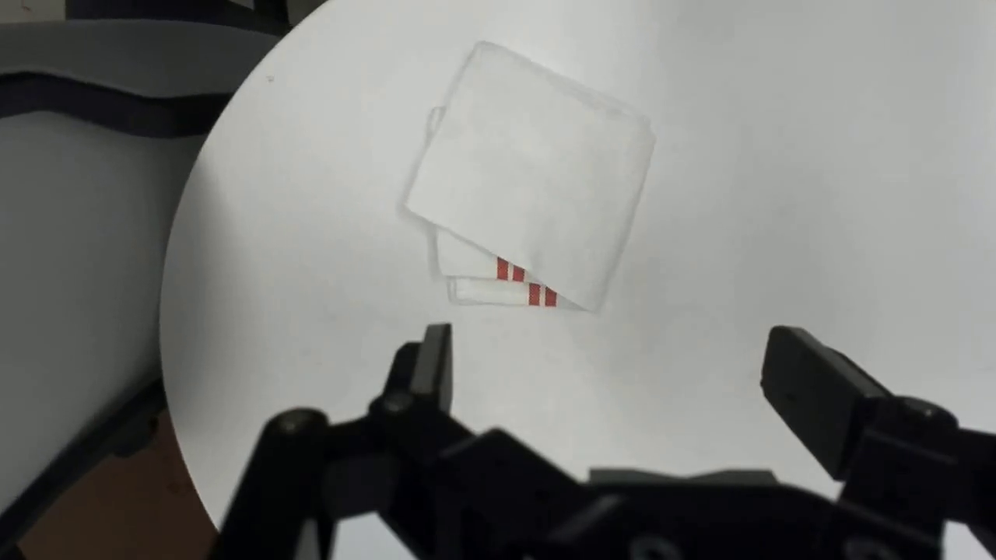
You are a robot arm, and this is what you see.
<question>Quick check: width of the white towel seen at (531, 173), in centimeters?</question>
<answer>~17.8 cm</answer>
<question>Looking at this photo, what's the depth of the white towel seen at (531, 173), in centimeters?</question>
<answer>~46.8 cm</answer>
